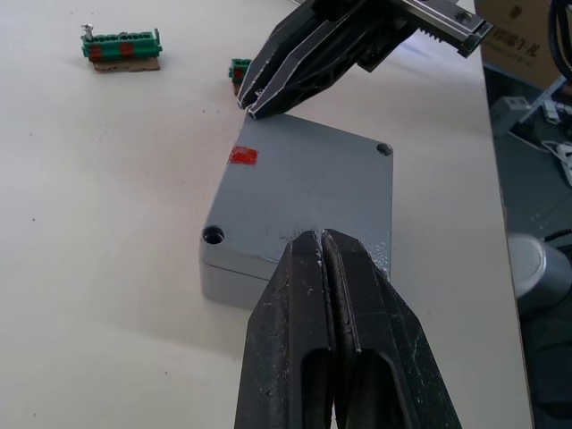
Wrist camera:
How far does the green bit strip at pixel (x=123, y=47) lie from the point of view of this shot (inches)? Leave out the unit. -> 8.9
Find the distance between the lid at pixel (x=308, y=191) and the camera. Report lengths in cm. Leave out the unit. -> 14.1
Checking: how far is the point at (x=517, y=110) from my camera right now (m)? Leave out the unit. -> 1.287
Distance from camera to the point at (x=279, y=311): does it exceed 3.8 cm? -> yes
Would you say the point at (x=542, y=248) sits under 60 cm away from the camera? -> yes
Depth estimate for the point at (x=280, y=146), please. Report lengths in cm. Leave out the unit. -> 15.0
